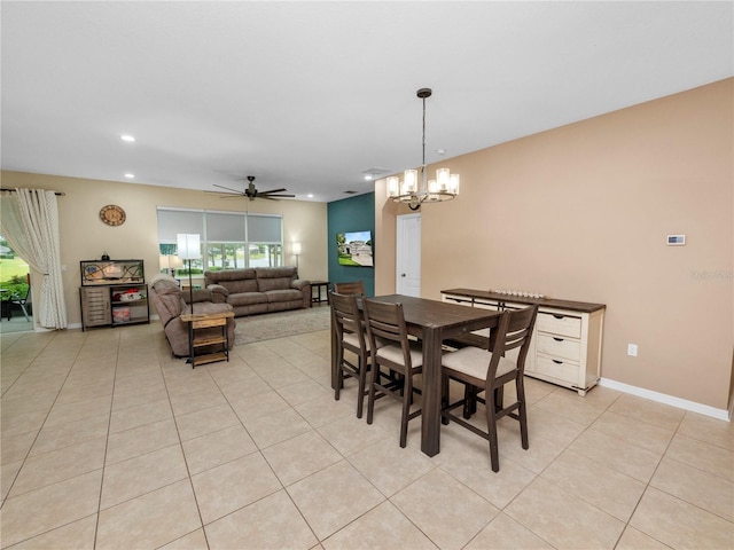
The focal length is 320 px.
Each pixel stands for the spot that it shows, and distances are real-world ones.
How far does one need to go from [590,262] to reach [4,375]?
245 inches

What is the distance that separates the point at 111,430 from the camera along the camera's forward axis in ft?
7.77

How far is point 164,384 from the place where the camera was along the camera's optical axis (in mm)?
3189

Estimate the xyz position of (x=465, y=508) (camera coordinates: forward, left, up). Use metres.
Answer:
(1.64, -0.51, -1.22)

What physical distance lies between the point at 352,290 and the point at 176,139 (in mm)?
2700

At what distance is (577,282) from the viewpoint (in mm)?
3227

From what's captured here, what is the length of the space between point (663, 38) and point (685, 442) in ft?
8.74

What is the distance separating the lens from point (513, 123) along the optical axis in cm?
320

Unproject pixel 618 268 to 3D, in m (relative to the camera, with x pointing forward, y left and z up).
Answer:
(2.95, -2.35, 0.06)

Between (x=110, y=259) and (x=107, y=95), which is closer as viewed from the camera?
(x=107, y=95)

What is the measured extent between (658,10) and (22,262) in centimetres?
948

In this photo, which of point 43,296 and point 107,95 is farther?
point 43,296

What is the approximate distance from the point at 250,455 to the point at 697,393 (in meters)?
3.52

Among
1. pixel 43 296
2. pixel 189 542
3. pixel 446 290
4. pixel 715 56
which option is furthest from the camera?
pixel 43 296

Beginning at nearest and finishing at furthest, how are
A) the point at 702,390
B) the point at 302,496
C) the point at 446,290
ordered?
the point at 302,496 < the point at 702,390 < the point at 446,290

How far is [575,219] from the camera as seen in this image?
3213 millimetres

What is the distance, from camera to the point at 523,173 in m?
3.60

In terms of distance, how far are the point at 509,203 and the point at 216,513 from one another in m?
3.86

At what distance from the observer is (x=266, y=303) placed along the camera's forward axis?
667 cm

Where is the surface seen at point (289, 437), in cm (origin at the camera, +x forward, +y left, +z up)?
(227, 56, -117)

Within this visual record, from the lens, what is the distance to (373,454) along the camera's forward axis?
6.82 feet

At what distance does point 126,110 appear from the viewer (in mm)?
2914

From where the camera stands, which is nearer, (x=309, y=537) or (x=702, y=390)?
(x=309, y=537)
